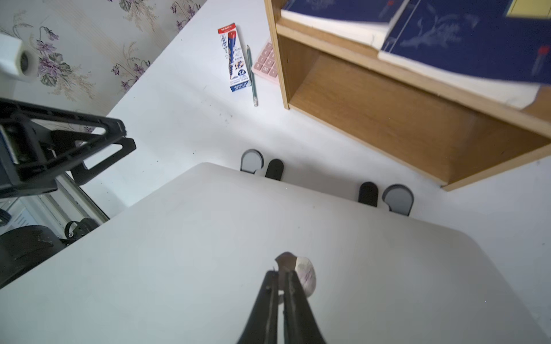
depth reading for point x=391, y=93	0.362 m
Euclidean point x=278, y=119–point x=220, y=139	0.131 m
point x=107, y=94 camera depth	0.516 m
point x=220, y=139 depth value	0.413 m
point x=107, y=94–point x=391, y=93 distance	0.688 m
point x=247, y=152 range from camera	0.245 m
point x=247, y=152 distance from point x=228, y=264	0.136 m
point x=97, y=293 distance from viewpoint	0.118 m
